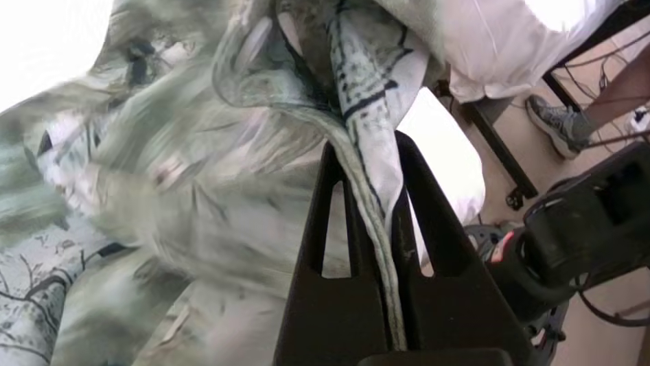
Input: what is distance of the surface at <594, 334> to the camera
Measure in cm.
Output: Around 144.4 centimeters
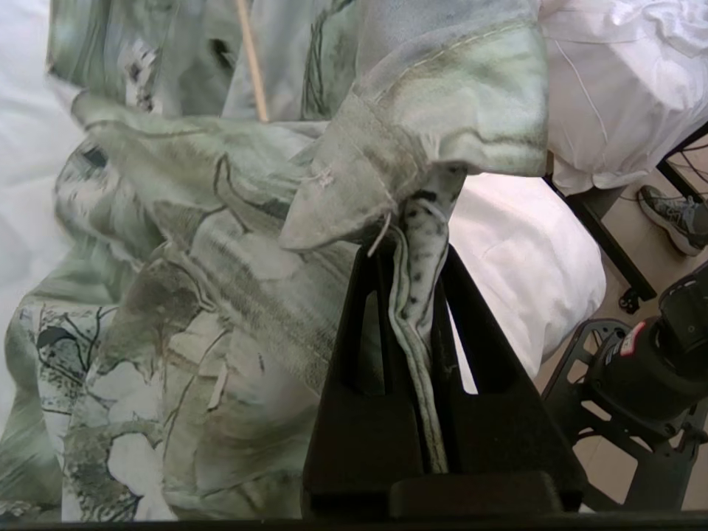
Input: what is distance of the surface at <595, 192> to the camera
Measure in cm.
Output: Around 125.6 centimeters
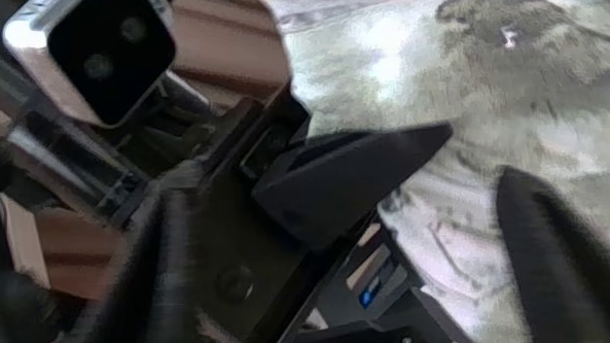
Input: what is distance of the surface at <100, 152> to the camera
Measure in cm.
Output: Around 23.2 centimeters
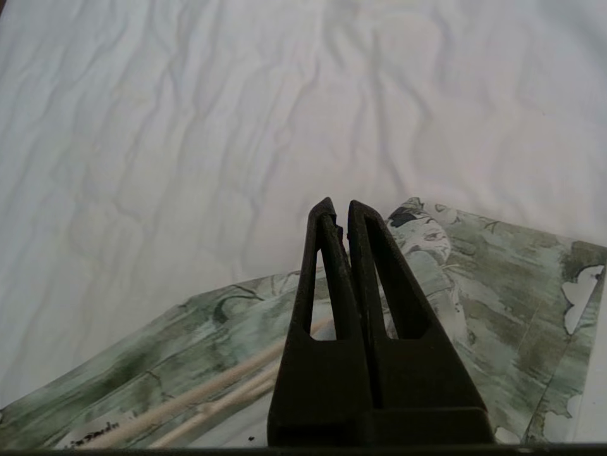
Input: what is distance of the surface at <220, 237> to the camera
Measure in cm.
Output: Around 40.1 centimeters
